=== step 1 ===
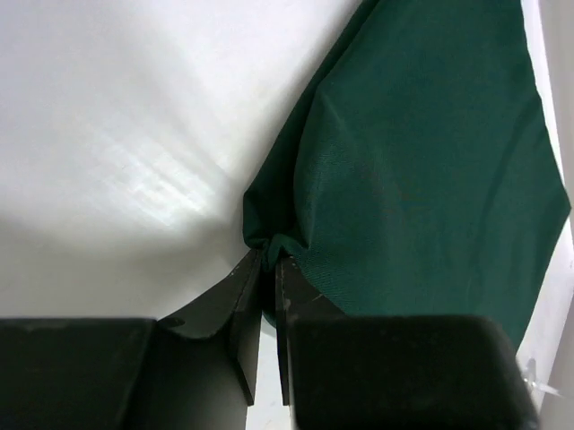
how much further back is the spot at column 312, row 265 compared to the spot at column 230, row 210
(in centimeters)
2.5

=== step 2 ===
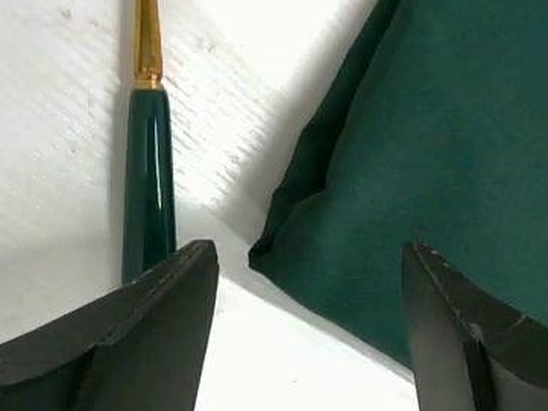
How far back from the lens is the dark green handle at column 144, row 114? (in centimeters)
15.9

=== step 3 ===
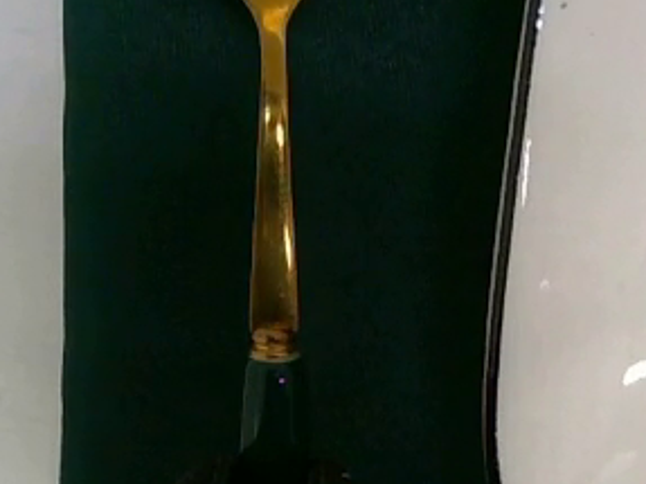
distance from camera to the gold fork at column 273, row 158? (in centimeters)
14.5

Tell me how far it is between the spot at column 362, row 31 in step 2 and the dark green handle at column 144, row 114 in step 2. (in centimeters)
8.1

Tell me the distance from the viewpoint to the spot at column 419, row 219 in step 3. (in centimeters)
15.2

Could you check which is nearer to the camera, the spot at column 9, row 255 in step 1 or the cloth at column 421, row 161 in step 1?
spot at column 9, row 255 in step 1

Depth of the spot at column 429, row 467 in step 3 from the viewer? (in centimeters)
15.6

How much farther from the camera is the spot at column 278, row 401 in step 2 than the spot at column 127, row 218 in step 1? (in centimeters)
7.5

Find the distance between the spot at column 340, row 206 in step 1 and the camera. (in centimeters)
18.6

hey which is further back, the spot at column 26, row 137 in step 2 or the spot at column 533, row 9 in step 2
spot at column 533, row 9 in step 2

